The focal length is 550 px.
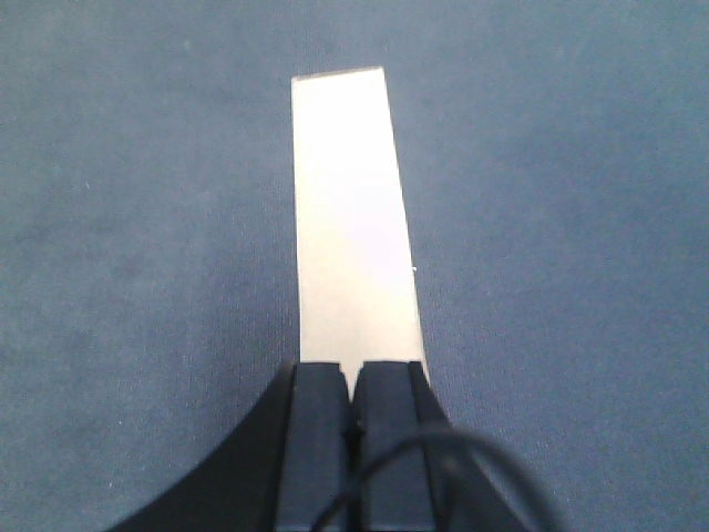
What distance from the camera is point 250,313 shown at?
16.76 inches

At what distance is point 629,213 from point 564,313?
11.2 centimetres

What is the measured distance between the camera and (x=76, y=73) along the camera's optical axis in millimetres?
598

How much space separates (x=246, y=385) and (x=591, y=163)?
34.6 centimetres

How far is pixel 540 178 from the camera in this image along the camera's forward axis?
0.478m

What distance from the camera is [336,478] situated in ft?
0.268

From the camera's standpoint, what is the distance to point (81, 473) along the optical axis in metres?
0.370

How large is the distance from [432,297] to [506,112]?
0.213 metres

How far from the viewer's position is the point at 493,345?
40.0cm

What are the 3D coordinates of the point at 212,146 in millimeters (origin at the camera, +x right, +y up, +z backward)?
(-123, 92, -525)

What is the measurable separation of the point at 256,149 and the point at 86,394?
254 mm

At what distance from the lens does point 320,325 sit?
0.623ft

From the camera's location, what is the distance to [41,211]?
49.6 centimetres

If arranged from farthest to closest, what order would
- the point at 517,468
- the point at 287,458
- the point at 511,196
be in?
the point at 511,196, the point at 517,468, the point at 287,458

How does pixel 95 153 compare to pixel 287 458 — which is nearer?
pixel 287 458

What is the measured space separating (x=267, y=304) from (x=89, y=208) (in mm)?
196

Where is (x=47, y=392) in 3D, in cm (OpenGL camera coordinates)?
(-21.3, -10.9, -40.2)

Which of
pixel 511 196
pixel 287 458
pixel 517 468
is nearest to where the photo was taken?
pixel 287 458

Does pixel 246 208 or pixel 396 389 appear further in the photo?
pixel 246 208

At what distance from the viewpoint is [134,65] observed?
0.598 m

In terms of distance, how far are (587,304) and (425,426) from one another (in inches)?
14.22

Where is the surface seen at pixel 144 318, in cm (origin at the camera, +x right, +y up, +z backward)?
(-15.3, -5.9, -43.0)

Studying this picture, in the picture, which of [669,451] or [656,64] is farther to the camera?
[656,64]
